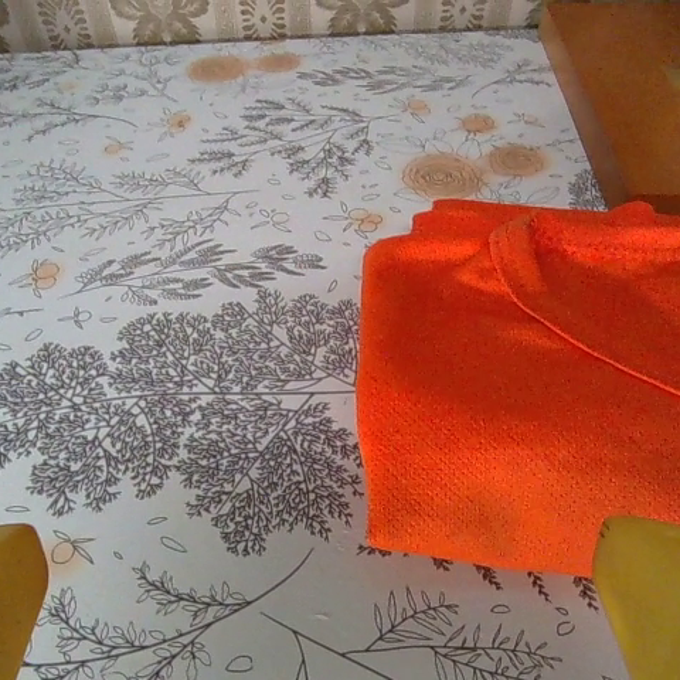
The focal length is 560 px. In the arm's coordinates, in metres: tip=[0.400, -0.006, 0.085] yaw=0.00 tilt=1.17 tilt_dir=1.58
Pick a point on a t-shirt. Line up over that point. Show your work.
T-shirt: at (548, 397)
Where the gripper would land: (329, 649)
Gap right in the picture ≈ 0.063 m
Gap up in the picture ≈ 0.051 m
Picture right, in the arm's axes = (cos(yaw), sin(yaw)) = (cos(0.00), sin(0.00)) = (1.000, 0.000)
Picture up, in the arm's axes = (-sin(yaw), cos(yaw)) = (0.000, 1.000)
Move = gap right · picture right + gap up · picture up = 0.063 · (1.000, 0.000) + 0.051 · (0.000, 1.000) = (0.063, 0.051) m
Target = tip + move = (0.400, -0.006) + (0.063, 0.051) = (0.463, 0.045) m
Distance to move = √(0.063² + 0.051²) = 0.081 m
Lined up already (within 0.02 m)? 0.081 ≥ 0.02, so no
